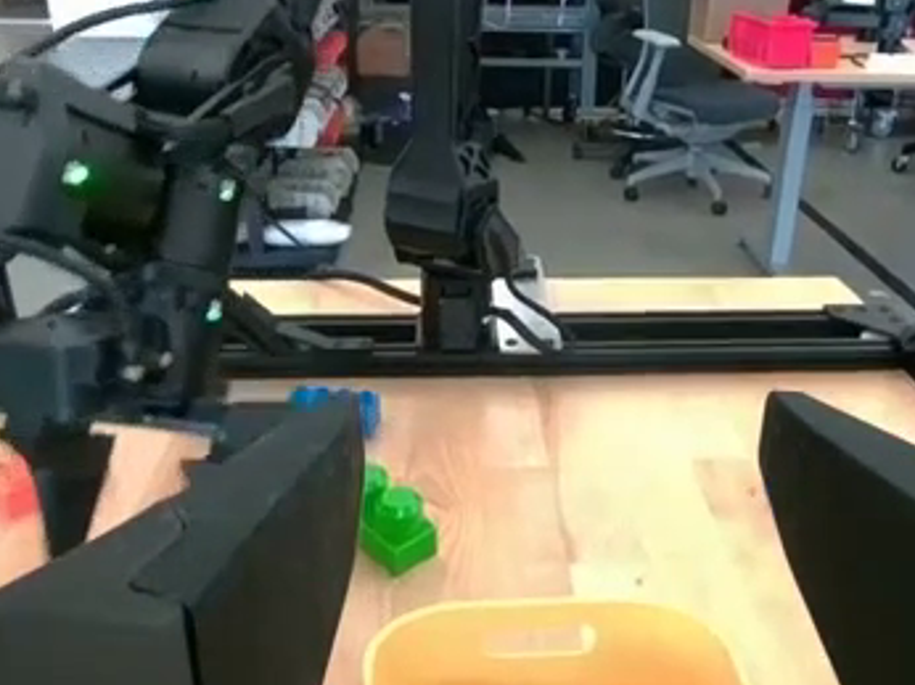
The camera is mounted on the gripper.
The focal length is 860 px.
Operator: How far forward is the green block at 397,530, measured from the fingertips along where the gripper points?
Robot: approx. 29.2 centimeters
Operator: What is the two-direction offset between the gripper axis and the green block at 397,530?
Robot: left by 5.6 centimeters, down by 23.7 centimeters
